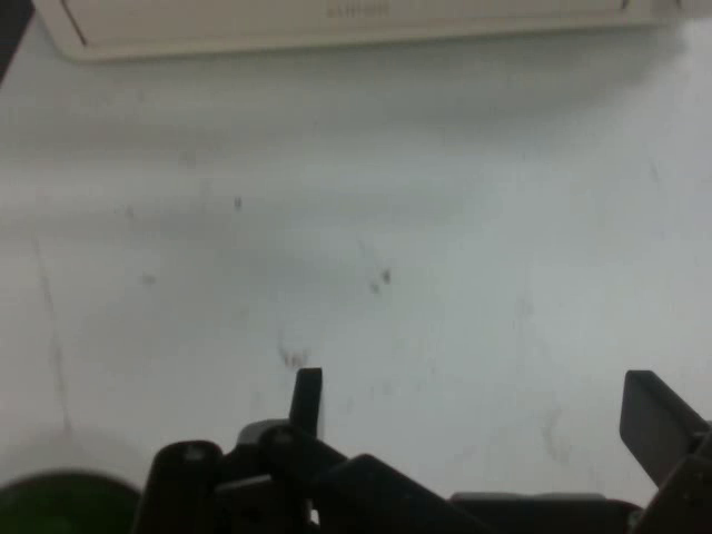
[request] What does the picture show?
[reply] A black gripper is over a scuffed white surface, with a round dark green object partly in view at the bottom left and the edge of a cream-coloured object along the top.
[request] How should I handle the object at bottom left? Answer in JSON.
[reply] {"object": "round green object", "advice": "Move the camera to see all of it before choosing a grasp, then approach slowly and grip gently."}
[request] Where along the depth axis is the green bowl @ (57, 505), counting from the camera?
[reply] 13.9in from the camera.
